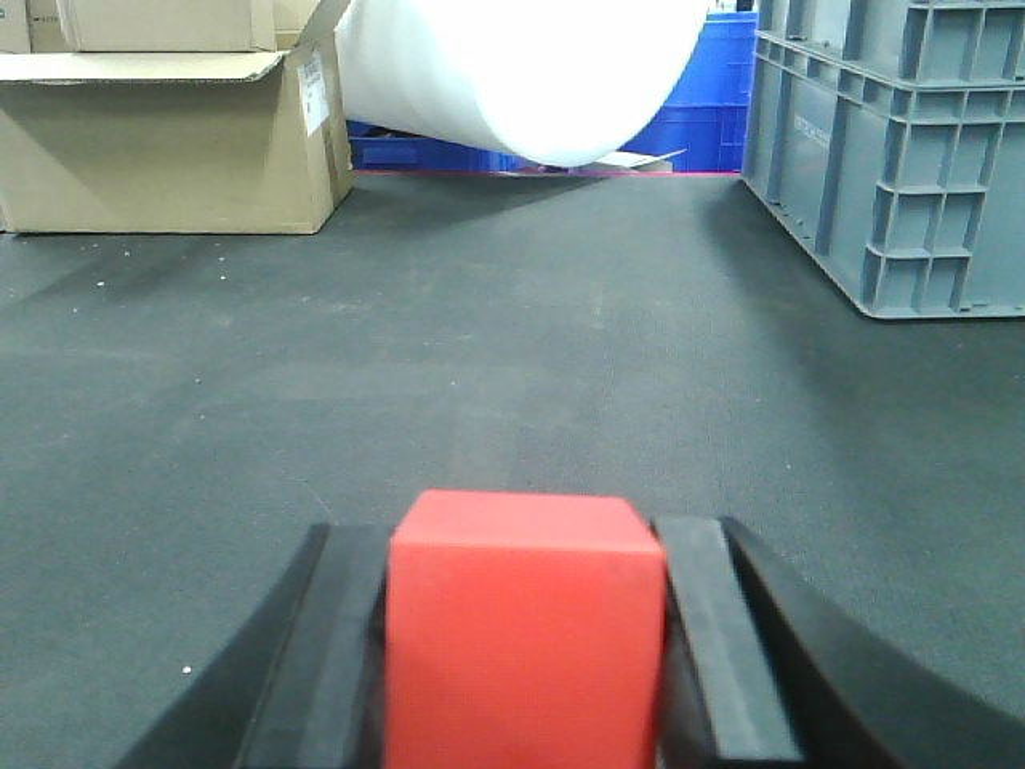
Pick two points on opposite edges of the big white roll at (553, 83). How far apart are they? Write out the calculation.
True span ≈ 53.1 cm
Edges: (343, 83), (673, 83)
Span in the image = 673 − 343 = 330 px
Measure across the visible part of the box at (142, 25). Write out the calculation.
True span ≈ 25.1 cm
Edges: (61, 25), (273, 25)
Span in the image = 273 − 61 = 212 px
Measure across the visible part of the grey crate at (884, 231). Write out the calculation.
True span ≈ 22.4 cm
Edges: (884, 80), (884, 318)
Span in the image = 318 − 80 = 238 px
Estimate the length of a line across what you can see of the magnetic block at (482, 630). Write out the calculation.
True span ≈ 3.1 cm
Edges: (386, 629), (661, 632)
Span in the image = √((661 − 386)² + (632 − 629)²) = 275 px
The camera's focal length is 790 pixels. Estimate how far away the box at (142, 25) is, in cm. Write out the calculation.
Distance = focal length × true span / span in the image = 790 × 25.1 / 212 = 93.5 cm
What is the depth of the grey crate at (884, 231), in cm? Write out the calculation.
Distance = focal length × true span / span in the image = 790 × 22.4 / 238 = 74.4 cm
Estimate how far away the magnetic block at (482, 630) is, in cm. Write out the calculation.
Distance = focal length × true span / span in the image = 790 × 3.1 / 275 = 8.9 cm
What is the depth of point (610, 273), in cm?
94.5
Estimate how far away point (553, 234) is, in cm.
107.1
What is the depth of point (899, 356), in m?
0.735
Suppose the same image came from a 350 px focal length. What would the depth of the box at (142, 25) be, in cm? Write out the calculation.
Distance = focal length × true span / span in the image = 350 × 25.1 / 212 = 41.4 cm
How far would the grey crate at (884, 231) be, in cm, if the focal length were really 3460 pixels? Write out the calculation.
Distance = focal length × true span / span in the image = 3460 × 22.4 / 238 = 325.6 cm
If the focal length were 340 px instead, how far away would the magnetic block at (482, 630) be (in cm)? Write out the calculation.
Distance = focal length × true span / span in the image = 340 × 3.1 / 275 = 3.8 cm
